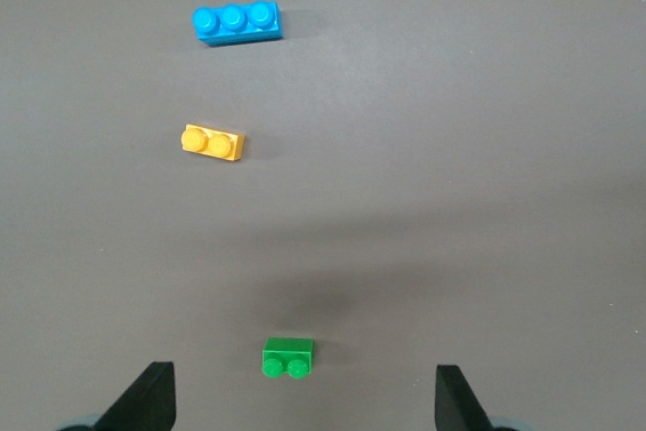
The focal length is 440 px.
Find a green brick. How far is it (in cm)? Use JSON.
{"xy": [288, 358], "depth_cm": 56.4}
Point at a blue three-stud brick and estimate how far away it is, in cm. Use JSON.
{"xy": [237, 22], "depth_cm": 48.5}
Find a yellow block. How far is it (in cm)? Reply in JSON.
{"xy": [212, 142], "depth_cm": 51.2}
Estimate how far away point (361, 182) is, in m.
0.561
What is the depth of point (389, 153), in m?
0.554
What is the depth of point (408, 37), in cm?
53.0
